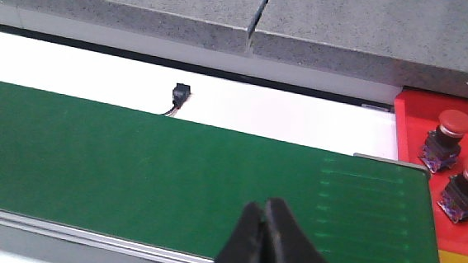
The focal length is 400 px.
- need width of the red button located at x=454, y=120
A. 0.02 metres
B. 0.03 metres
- B
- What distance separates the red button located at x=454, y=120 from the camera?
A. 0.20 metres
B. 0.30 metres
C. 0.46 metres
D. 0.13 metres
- C
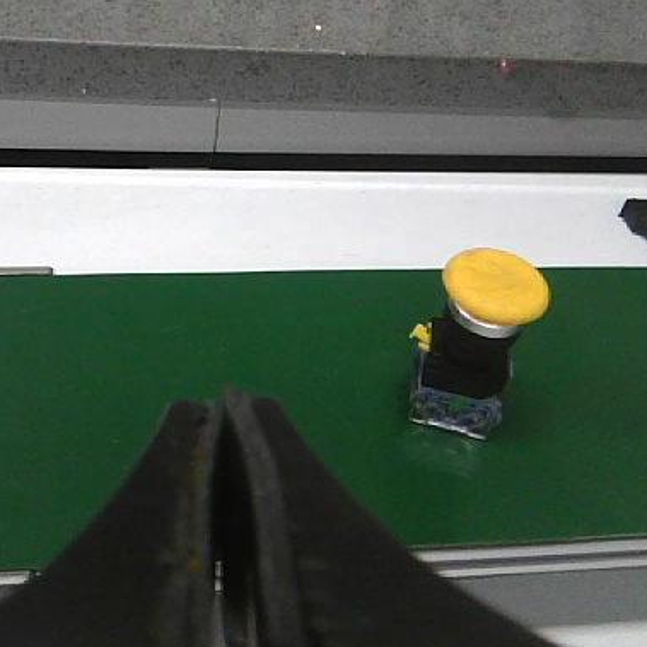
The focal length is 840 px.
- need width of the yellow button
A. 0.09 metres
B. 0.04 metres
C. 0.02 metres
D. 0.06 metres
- B
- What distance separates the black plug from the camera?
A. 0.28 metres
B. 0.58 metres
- B
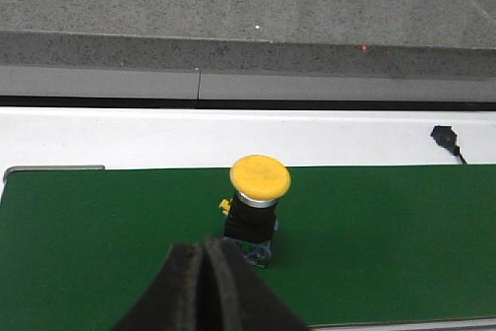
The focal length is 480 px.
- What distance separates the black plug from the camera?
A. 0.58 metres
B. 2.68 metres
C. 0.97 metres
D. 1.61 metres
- A
